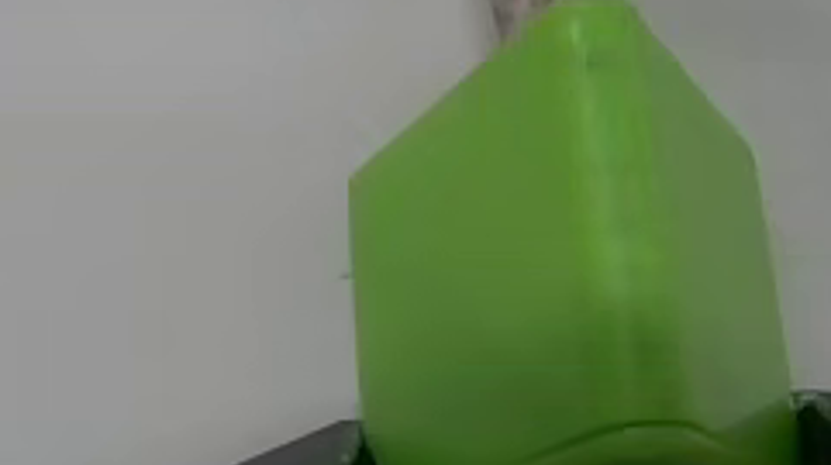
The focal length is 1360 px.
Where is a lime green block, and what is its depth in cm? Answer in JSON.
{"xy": [563, 260], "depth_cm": 8.3}
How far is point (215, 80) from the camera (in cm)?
11.0
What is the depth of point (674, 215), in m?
0.084
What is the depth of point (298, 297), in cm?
10.6
